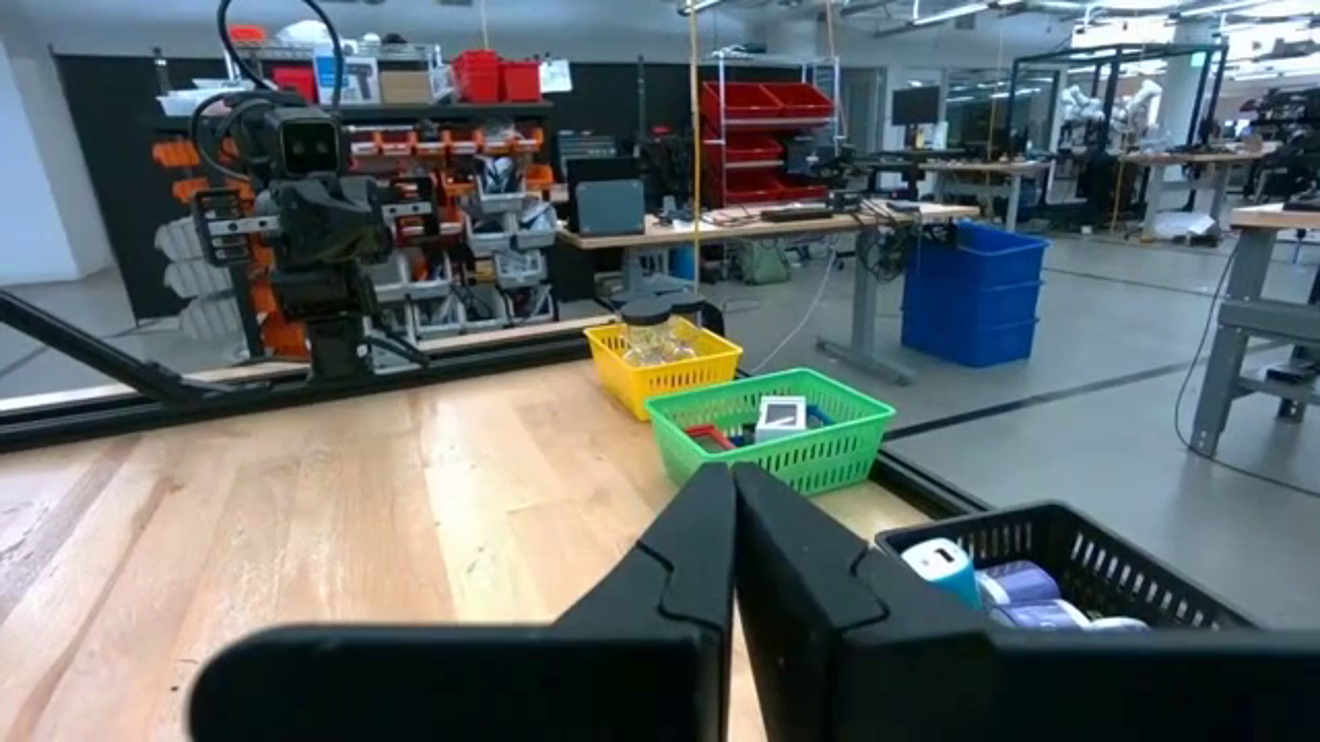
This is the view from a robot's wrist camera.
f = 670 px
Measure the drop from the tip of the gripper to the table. Around 18.9 cm.
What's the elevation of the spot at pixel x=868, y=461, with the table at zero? Around 2.0 cm.
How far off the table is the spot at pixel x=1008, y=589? Around 3.7 cm.
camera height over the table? Around 24.5 cm.
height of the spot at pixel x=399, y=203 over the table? Around 19.6 cm.
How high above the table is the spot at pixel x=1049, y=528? Around 4.4 cm.
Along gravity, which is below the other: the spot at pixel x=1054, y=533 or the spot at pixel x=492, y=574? The spot at pixel x=492, y=574.
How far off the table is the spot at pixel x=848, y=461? Around 2.4 cm.
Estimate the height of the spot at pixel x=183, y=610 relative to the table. Around 0.0 cm.
